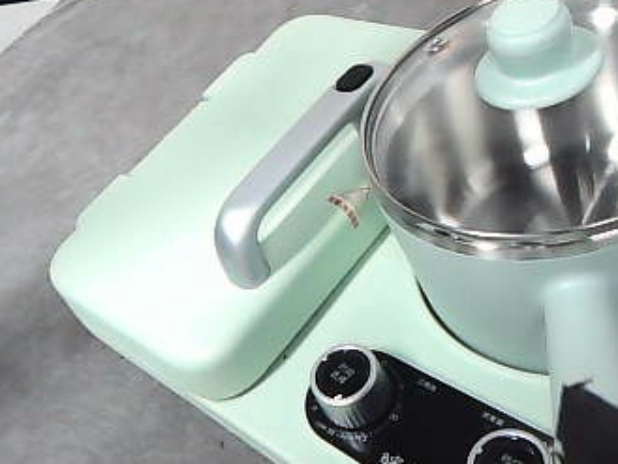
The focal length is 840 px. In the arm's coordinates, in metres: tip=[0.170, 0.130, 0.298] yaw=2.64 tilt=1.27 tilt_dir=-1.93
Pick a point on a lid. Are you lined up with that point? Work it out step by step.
Lid: pixel (573, 111)
Spot straight below the gripper: below the picture
Gap right in the picture: about 0.074 m
Gap up in the picture: about 0.207 m
Picture right, in the arm's axes = (cos(yaw), sin(yaw)) = (cos(2.64), sin(2.64)) = (-0.877, 0.481)
Picture up, in the arm's axes = (-sin(yaw), cos(yaw)) = (-0.481, -0.877)
Move = gap right * picture right + gap up * picture up = 0.074 * (-0.877, 0.481) + 0.207 * (-0.481, -0.877) = (-0.164, -0.146) m
Target = tip + move = (0.170, 0.130) + (-0.164, -0.146) = (0.006, -0.016) m
Distance to move = sqrt((-0.164)^2 + (-0.146)^2) = 0.220 m
Lined up (within 0.02 m)? 0.220 >= 0.02, so no
